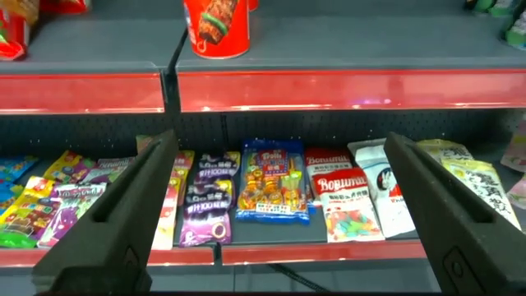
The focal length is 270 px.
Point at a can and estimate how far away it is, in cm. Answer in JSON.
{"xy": [216, 16], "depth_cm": 25.7}
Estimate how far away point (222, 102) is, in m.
0.28
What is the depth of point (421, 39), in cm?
32.3
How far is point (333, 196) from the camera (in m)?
0.61
